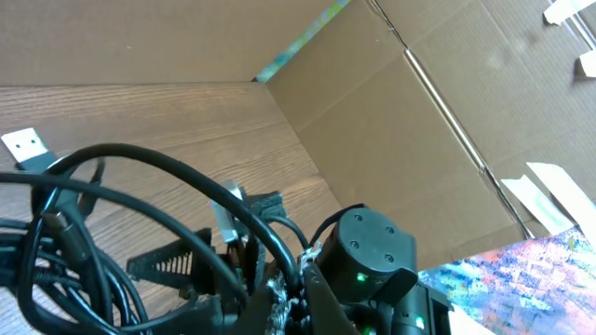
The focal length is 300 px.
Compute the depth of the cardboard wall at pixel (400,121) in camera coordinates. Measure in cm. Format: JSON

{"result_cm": 87.9}

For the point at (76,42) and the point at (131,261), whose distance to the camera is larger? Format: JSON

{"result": "point at (76,42)"}

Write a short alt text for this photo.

A wrist camera view of black robot parts and looping cables over a wooden surface, with tall boards behind.

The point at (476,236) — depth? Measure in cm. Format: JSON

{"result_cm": 86.4}

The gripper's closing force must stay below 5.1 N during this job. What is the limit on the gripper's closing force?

The gripper's closing force must stay below 5.1 N.

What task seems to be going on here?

A robot gripper seems to be handling or working near a bundle of cables on a table.

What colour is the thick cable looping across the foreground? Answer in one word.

Black

